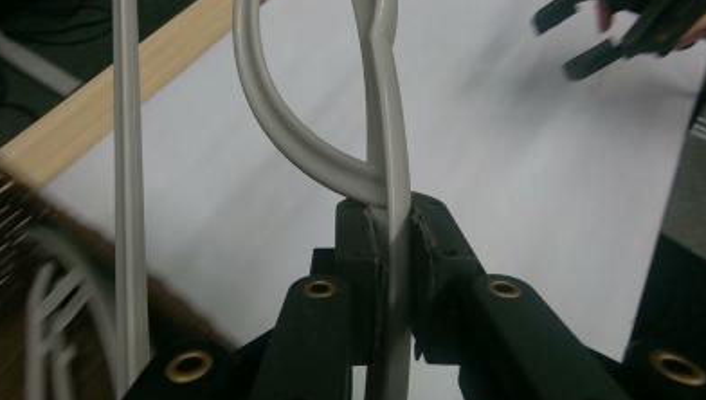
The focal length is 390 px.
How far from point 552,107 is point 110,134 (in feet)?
1.556

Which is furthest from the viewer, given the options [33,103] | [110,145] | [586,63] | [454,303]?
[33,103]

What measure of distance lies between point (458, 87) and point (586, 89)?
0.151 meters

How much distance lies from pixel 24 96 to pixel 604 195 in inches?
66.21

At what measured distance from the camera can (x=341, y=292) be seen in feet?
0.227

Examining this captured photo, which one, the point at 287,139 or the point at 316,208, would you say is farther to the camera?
the point at 316,208

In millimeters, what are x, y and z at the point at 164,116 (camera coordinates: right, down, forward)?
(-200, -89, 414)

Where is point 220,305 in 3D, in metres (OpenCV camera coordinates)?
(-0.110, 0.087, 0.322)

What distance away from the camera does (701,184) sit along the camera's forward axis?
3.920ft

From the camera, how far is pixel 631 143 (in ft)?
1.362

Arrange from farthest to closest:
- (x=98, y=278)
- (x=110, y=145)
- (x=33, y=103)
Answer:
(x=33, y=103), (x=110, y=145), (x=98, y=278)

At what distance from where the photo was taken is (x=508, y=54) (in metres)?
0.474

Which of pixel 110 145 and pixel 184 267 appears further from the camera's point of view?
pixel 110 145

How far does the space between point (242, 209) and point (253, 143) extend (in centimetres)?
7.7

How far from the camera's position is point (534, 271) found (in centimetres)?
34.5

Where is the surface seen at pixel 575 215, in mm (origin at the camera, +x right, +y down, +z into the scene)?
(213, 15, 373)

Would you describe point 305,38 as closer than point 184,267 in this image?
No

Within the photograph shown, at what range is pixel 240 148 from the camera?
397 mm

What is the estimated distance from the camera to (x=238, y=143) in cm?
40.0

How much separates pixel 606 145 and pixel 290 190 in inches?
13.18

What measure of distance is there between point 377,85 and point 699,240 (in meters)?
1.413

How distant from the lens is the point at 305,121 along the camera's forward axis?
415 mm

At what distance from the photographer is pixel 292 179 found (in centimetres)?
38.1
